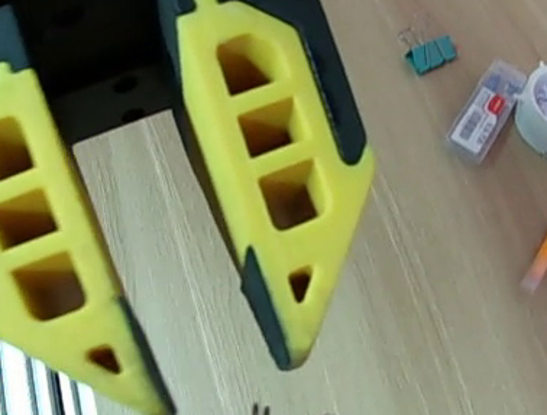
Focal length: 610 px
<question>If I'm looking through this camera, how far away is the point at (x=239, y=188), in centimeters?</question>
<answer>around 10.3cm</answer>
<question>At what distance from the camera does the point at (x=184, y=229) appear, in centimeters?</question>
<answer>around 52.6cm</answer>
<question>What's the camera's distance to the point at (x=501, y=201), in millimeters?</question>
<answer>around 538mm</answer>
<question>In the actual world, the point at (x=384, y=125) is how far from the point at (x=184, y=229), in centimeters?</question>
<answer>around 21.4cm</answer>
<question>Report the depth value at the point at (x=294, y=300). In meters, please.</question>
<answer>around 0.104m</answer>
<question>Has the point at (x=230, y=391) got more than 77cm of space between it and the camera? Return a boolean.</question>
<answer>false</answer>
